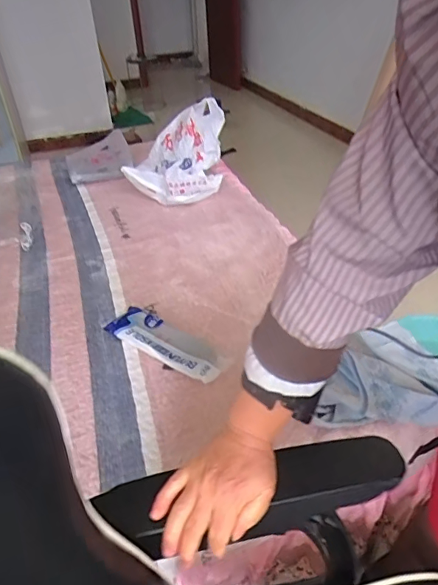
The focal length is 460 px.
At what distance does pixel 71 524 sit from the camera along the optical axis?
1.109 feet

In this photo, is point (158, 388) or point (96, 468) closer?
point (96, 468)

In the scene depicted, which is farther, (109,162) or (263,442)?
(109,162)

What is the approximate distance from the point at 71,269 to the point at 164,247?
0.28 m

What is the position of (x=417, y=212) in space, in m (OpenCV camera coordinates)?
(0.133, -0.054, 0.311)

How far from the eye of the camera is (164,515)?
457 millimetres

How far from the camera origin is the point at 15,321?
114.6 centimetres

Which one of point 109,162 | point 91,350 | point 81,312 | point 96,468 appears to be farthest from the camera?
point 109,162

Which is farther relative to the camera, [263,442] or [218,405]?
[218,405]

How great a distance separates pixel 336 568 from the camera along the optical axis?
2.007 feet

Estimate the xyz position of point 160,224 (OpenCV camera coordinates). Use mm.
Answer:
(-196, -225, 1546)

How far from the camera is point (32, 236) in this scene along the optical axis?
1.51 meters

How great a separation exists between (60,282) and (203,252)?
1.355ft

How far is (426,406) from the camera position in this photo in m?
0.79

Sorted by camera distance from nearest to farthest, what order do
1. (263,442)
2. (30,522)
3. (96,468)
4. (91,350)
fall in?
(30,522) < (263,442) < (96,468) < (91,350)

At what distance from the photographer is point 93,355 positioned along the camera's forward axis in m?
1.02

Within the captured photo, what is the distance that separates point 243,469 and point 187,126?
151.9 cm

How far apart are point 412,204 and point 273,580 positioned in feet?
2.89

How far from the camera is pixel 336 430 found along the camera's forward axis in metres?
0.80

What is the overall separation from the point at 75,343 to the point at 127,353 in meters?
0.13

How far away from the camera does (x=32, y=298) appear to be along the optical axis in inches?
47.92

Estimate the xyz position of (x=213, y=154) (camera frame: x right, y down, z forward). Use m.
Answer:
(-0.022, -0.540, 1.819)

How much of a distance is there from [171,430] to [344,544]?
0.34 m
